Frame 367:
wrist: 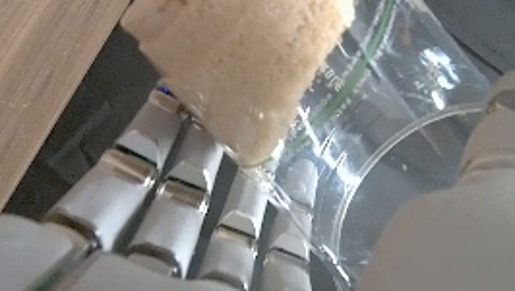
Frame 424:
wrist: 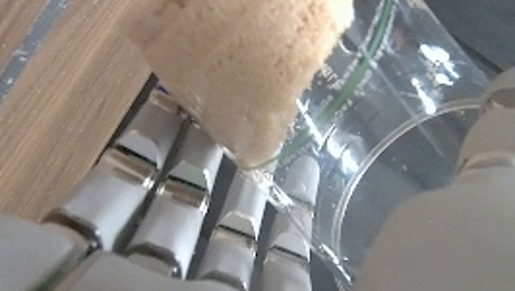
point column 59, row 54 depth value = 30.9 cm
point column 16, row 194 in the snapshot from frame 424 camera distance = 36.1 cm
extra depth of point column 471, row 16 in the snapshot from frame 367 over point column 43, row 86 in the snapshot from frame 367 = 20.5 cm
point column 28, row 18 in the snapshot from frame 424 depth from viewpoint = 25.5 cm
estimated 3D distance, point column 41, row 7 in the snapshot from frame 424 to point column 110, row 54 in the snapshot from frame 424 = 13.3 cm
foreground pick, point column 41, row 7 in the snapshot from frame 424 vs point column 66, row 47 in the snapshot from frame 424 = point column 41, row 7 in the snapshot from frame 424
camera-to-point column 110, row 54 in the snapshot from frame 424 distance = 39.3 cm
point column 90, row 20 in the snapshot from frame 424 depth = 32.4 cm
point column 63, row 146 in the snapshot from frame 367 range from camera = 52.5 cm
